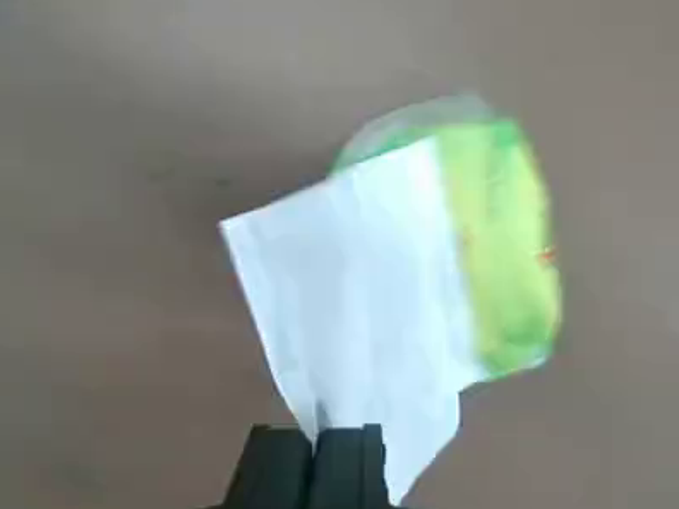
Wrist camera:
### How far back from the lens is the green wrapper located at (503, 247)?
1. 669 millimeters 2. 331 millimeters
2

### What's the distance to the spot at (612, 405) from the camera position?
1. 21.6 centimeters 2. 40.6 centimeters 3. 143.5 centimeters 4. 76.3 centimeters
2

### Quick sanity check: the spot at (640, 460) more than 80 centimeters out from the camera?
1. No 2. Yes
1

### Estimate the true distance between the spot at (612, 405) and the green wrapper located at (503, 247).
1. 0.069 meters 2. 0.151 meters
2

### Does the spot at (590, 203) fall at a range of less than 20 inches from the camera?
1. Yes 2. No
1

